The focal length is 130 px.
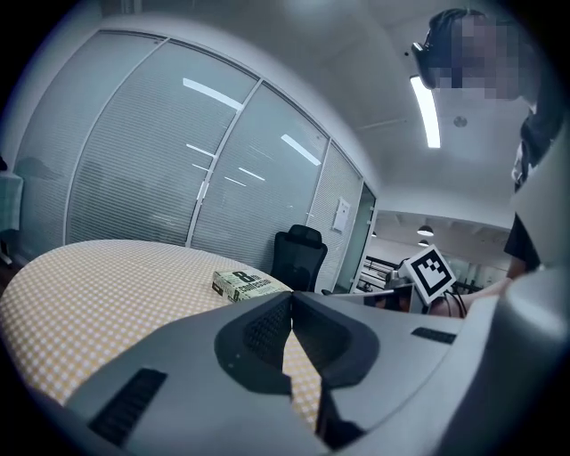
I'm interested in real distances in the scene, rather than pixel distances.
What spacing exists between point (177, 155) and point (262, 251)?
1.06 m

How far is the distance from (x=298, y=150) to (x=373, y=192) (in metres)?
2.09

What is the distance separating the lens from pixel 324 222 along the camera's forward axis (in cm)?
172.1

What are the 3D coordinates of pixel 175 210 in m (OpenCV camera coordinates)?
(-0.796, -0.121, 0.791)

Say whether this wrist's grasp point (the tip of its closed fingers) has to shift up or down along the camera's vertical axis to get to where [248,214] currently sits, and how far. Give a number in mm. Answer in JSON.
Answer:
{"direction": "up", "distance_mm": 169}

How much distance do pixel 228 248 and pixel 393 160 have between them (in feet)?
11.19

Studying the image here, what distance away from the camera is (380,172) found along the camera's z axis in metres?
2.64

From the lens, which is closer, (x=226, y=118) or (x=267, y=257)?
(x=226, y=118)

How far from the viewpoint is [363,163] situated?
212.7 cm

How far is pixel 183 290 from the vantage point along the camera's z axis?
1.119ft

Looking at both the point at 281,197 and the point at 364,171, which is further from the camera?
the point at 364,171

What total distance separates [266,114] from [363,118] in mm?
1724

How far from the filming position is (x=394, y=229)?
404.6 centimetres

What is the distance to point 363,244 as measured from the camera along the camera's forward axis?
2.76 m

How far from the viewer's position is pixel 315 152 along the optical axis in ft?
4.76

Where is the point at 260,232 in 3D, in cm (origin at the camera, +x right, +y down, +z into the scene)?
(-24.4, 4.8, 122.3)

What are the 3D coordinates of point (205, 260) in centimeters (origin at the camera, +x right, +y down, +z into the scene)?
(-43.2, 17.4, 63.8)

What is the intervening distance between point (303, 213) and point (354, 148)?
5.132 feet

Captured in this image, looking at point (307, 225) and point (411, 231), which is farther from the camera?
point (411, 231)

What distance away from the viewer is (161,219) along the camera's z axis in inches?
29.22

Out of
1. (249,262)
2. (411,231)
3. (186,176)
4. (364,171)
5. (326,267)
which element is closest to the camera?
(186,176)

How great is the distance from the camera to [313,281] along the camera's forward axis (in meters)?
1.19

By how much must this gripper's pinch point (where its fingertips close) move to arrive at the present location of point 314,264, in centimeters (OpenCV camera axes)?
(25.1, 28.6, 110.3)

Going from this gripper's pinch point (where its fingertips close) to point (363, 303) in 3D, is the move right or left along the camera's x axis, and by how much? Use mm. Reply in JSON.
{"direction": "right", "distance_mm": 97}

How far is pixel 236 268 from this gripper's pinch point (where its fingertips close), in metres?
0.68

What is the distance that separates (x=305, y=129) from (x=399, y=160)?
91.86 inches

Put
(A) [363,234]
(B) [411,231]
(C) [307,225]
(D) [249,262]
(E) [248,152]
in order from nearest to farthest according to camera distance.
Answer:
(E) [248,152], (D) [249,262], (C) [307,225], (A) [363,234], (B) [411,231]
